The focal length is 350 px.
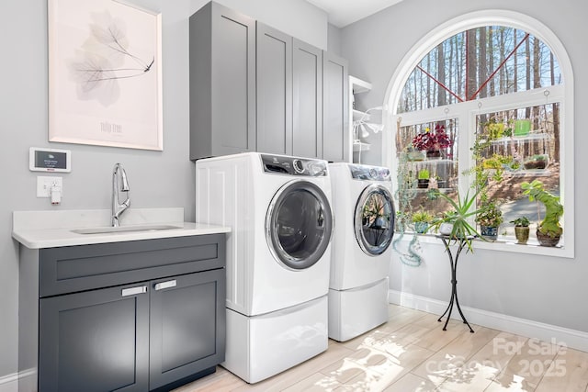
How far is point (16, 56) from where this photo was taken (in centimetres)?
188

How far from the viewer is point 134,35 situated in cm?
228

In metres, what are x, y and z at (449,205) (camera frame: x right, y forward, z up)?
(1.48, 3.28, -0.09)

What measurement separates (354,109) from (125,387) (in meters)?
3.22

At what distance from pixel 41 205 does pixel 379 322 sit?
8.26ft

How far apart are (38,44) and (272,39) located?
5.02ft

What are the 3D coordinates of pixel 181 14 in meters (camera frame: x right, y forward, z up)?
(-0.82, 2.52, 1.32)

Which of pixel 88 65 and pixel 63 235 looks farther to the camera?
pixel 88 65

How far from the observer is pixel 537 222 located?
2766 mm

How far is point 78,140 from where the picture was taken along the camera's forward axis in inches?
80.8

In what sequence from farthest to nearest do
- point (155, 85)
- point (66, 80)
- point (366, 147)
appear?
1. point (366, 147)
2. point (155, 85)
3. point (66, 80)

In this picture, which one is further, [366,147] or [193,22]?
[366,147]

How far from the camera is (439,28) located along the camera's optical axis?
319 centimetres

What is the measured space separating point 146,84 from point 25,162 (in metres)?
0.86

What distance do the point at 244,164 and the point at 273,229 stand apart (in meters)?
0.41

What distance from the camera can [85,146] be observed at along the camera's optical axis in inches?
82.7

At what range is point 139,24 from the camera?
2.30m

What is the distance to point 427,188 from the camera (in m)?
3.36

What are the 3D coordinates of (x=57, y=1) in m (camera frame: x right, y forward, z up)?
(-1.35, 1.97, 1.11)

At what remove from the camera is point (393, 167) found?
11.8ft

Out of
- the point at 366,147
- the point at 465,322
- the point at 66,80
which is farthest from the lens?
the point at 366,147

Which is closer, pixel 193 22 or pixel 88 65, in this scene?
pixel 88 65

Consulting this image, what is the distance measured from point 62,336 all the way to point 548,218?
10.3 feet
